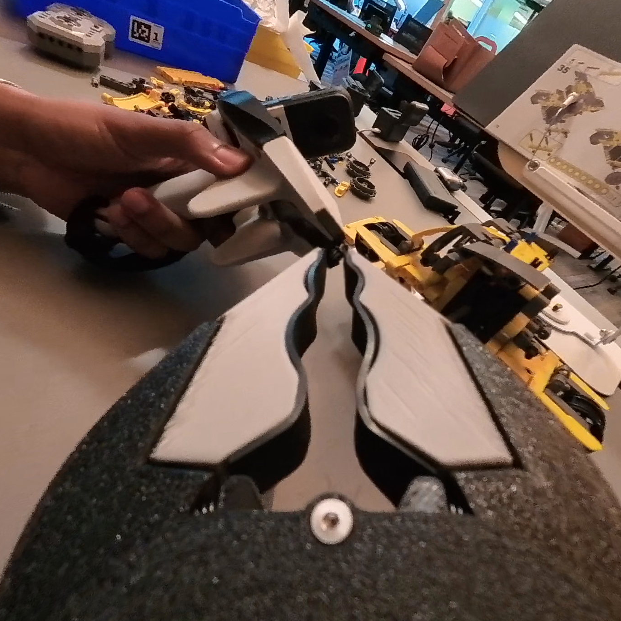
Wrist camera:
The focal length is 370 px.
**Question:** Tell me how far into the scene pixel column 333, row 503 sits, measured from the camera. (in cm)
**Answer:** The depth is 5.8 centimetres.

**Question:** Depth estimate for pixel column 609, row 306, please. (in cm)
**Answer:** Maybe 283.8 centimetres.

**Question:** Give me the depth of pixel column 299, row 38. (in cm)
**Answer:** It's roughly 76.0 centimetres from the lens.

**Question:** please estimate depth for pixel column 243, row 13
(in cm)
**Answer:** The depth is 54.8 centimetres.

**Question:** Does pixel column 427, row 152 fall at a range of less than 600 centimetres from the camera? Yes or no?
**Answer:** yes

